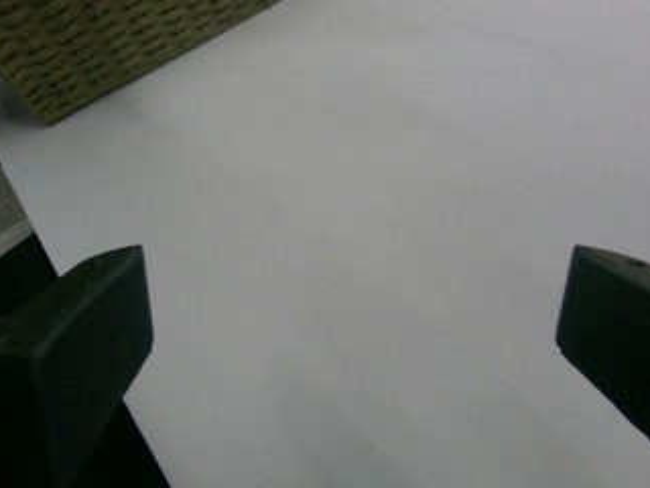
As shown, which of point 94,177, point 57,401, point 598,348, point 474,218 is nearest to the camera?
point 57,401

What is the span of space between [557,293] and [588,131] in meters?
0.126

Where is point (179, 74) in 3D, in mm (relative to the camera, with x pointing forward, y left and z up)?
(390, 130, 152)

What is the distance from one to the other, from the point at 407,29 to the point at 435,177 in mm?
173

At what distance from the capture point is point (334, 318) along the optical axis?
0.239 meters

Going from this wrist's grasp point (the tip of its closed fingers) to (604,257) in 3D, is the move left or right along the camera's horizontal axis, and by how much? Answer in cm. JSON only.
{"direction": "right", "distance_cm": 5.0}

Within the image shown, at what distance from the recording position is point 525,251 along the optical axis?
24.6 centimetres

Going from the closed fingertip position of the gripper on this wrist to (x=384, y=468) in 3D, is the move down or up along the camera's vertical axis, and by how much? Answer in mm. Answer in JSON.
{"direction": "down", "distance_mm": 93}

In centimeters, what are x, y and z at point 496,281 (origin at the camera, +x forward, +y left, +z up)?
(23.8, -9.1, -2.0)

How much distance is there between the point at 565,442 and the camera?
192 mm

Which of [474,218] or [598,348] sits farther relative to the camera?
[474,218]

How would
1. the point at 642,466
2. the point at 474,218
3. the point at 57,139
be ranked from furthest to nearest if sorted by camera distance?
the point at 57,139
the point at 474,218
the point at 642,466

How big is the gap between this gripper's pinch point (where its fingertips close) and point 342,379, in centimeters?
12.3

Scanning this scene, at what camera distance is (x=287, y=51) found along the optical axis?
0.388 metres

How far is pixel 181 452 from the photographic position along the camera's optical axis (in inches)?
8.26

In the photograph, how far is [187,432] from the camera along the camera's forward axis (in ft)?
0.704

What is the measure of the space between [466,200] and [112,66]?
0.315m

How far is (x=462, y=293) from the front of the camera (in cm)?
23.7

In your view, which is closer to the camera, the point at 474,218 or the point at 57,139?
the point at 474,218

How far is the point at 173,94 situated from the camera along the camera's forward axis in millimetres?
374

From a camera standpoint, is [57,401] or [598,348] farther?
[598,348]

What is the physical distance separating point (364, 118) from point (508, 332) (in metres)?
0.181

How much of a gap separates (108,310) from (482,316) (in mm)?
195

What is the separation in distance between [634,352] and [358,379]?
0.152m

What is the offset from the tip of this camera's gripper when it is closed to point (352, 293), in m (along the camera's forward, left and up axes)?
(0.133, -0.010, -0.021)

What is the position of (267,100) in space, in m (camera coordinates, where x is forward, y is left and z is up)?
(0.353, 0.047, 0.115)

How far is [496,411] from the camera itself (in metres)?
0.202
